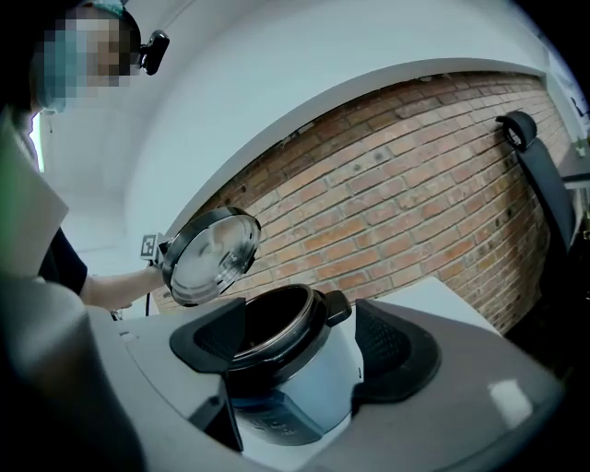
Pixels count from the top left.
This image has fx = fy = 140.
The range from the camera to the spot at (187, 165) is 54 centimetres.
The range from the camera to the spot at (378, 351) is 6 centimetres.
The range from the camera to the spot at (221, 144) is 44 centimetres.
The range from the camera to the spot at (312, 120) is 45 centimetres.
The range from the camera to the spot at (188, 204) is 57 centimetres.
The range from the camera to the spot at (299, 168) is 50 centimetres.
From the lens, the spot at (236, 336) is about 7 centimetres away.
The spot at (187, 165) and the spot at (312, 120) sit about 61 centimetres from each other.
